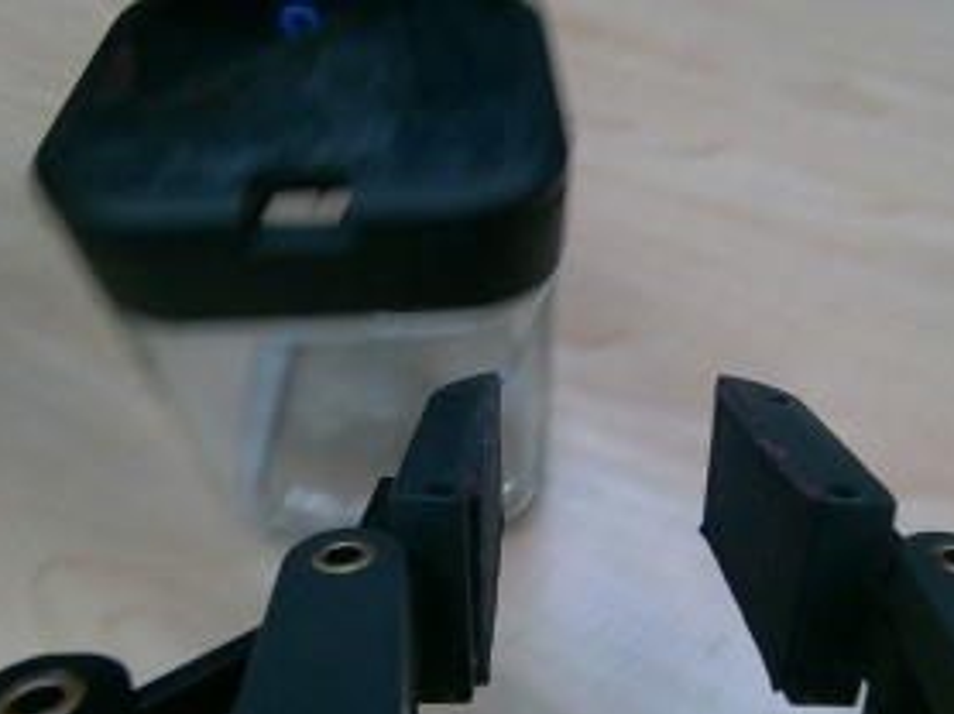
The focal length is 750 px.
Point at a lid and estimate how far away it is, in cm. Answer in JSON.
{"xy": [300, 163], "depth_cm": 10.1}
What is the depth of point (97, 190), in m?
0.096
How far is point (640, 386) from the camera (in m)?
0.190
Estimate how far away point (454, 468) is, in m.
0.079
